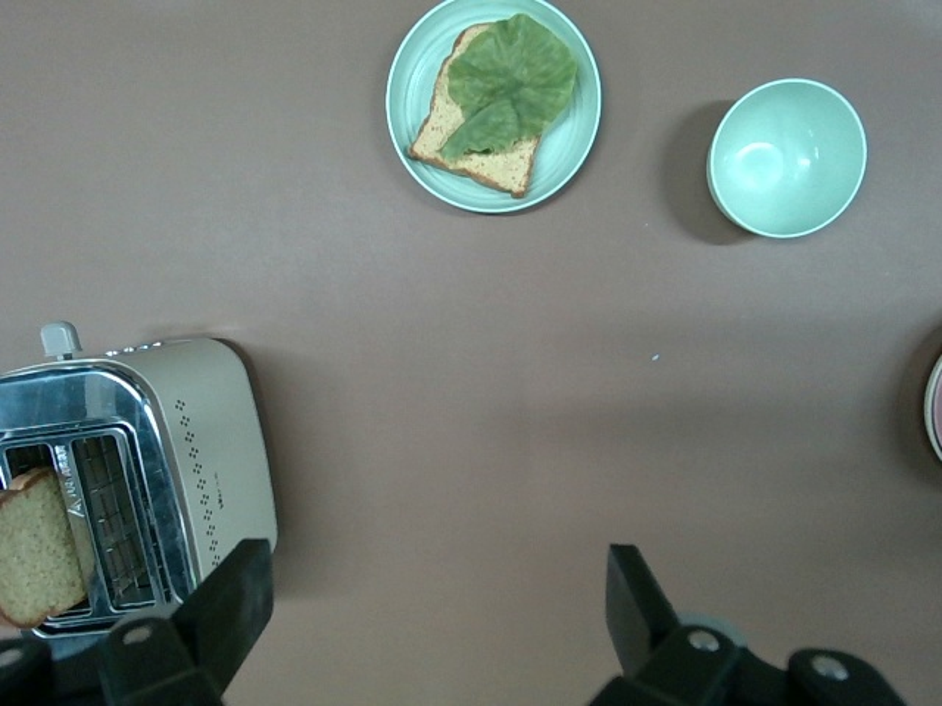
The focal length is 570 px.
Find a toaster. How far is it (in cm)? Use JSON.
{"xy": [149, 430], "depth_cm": 41.5}
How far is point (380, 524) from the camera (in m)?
0.607
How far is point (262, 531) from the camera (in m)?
0.557
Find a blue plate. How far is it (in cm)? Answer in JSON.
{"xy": [567, 140], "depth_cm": 53.8}
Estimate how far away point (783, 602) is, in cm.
60.6
